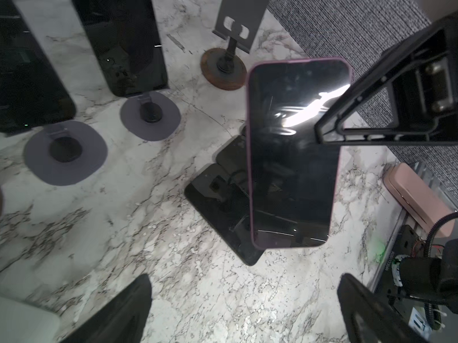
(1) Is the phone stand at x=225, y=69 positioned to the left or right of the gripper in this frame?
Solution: left
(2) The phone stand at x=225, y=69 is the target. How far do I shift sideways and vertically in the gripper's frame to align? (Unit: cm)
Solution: 3.1 cm left, 9.4 cm up
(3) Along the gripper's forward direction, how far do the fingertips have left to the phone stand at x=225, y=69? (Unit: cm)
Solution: about 35.7 cm
